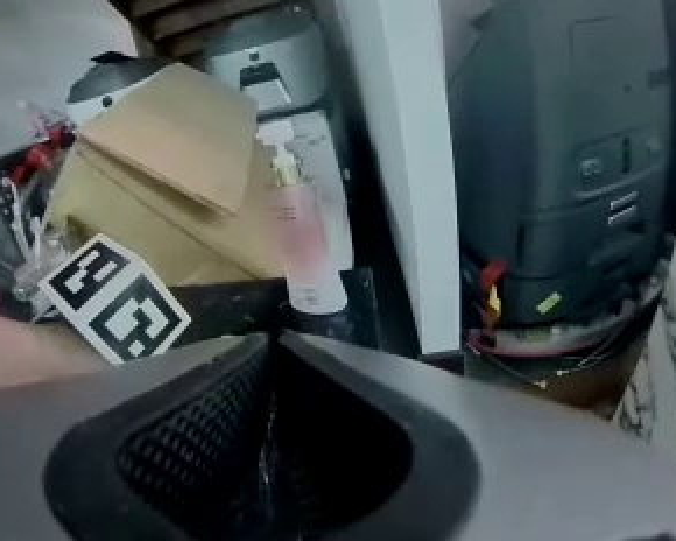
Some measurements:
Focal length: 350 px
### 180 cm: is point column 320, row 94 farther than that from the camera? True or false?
False.

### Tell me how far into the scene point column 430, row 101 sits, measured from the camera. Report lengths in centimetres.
60.4

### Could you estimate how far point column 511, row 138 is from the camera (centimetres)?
74.3

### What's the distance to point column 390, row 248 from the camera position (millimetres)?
1515

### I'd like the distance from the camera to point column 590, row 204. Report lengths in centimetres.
76.5

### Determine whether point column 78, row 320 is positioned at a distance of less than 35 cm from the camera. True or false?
True.

